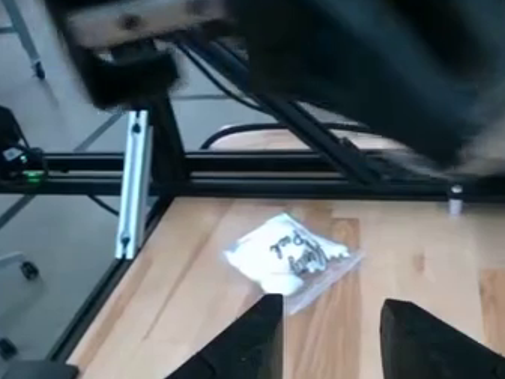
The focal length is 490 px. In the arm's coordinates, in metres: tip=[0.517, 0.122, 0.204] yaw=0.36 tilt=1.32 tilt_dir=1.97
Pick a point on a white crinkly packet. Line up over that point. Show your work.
White crinkly packet: at (289, 253)
Spot straight below the gripper: below the image
Offset right in the image ≈ -0.034 m
Offset up in the image ≈ 0.257 m
Image right, in the arm's axes = (cos(yaw), sin(yaw)) = (cos(0.36), sin(0.36)) = (0.936, 0.352)
Image up, in the arm's axes = (-sin(yaw), cos(yaw)) = (-0.352, 0.936)
Move = offset right · image right + offset up · image up = -0.034 · (0.936, 0.352) + 0.257 · (-0.352, 0.936) = (-0.122, 0.229) m
Goal = tip + move = (0.517, 0.122) + (-0.122, 0.229) = (0.395, 0.351) m
Length of the move = √((-0.122)² + 0.229²) = 0.259 m
Lined up to begin with (within 0.02 m)? 0.259 ≥ 0.02, so no
